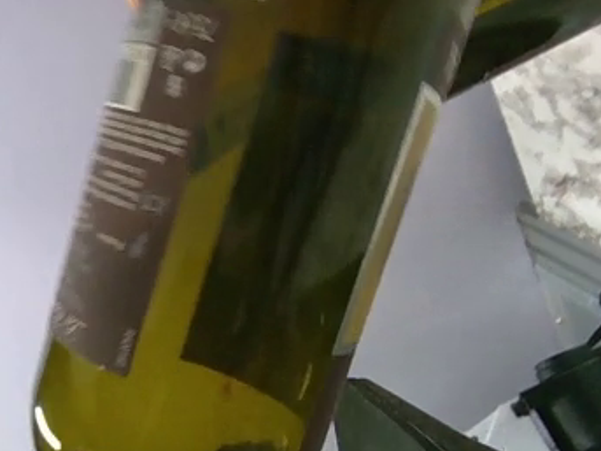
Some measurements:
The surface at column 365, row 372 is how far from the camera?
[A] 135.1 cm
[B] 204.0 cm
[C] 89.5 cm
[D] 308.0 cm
C
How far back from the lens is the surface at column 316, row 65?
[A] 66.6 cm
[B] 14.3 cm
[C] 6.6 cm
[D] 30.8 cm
B
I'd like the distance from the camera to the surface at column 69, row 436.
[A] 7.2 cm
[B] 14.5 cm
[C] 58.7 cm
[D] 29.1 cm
B
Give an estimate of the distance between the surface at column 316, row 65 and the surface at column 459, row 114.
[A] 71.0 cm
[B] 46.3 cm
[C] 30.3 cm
A
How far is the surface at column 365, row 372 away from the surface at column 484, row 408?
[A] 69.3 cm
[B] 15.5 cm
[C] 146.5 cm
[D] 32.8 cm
B
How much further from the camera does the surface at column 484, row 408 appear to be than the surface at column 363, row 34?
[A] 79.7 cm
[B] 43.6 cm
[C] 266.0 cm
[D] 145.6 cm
A
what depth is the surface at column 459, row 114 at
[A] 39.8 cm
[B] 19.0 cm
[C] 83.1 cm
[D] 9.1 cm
C
